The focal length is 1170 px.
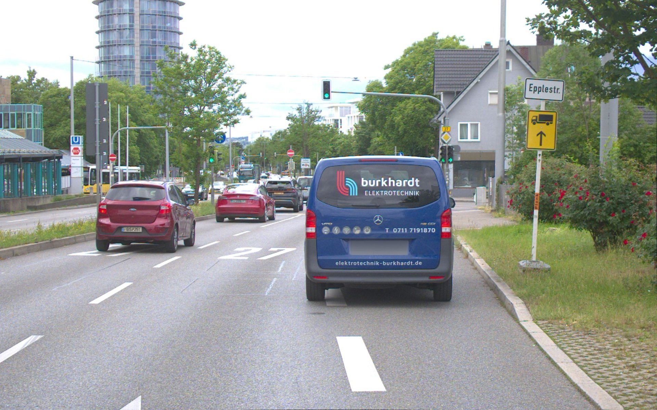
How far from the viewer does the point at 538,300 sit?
555 inches

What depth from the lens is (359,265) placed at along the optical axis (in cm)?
1384

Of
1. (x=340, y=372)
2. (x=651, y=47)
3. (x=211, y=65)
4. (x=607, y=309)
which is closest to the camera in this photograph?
(x=340, y=372)

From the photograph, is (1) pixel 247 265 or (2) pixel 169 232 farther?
(2) pixel 169 232

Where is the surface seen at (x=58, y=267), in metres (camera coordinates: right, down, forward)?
(-4.50, 1.12, 19.71)

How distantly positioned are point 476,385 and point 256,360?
203 cm

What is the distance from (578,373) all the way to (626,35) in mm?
9284

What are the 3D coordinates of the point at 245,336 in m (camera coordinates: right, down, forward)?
(-0.80, 1.35, 11.70)

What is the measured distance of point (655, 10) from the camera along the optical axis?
16654mm

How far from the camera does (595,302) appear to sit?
1341cm

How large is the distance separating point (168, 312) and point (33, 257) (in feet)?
29.8

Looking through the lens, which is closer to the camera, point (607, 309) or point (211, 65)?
point (607, 309)

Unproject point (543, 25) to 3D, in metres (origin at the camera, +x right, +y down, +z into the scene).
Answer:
(3.44, -2.75, 18.55)

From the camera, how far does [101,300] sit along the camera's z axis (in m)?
15.0

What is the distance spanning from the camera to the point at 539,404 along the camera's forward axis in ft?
26.8

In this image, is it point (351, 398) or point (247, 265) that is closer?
point (351, 398)

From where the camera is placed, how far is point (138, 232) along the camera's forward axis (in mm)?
23692

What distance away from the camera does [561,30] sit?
18.5 metres

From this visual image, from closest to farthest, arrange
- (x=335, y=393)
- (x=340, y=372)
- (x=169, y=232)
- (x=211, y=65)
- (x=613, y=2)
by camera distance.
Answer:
(x=335, y=393) < (x=340, y=372) < (x=613, y=2) < (x=169, y=232) < (x=211, y=65)

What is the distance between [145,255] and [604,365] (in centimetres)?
1485

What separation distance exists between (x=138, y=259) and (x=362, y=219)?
9.24 m

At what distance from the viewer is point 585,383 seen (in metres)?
8.83

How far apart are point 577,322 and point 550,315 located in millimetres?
381
